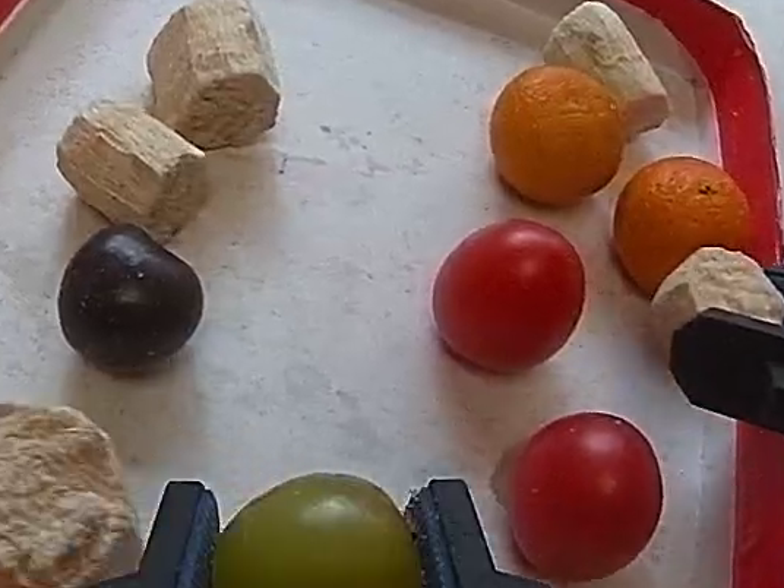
Looking at the gripper camera image, is the dark plum seen at (x=127, y=297) narrower than 50 mm?
=> yes
which way does the dark plum seen at (x=127, y=297) move in the image to get to the green fruit seen at (x=318, y=568), up or down?
=> down
To get to the green fruit seen at (x=318, y=568), must the dark plum seen at (x=127, y=297) move right or left in the picture?
=> right
hey, quick one: if someone slid the dark plum seen at (x=127, y=297) over to the green fruit seen at (x=318, y=568), would it be getting closer to the camera or farther from it?
=> closer
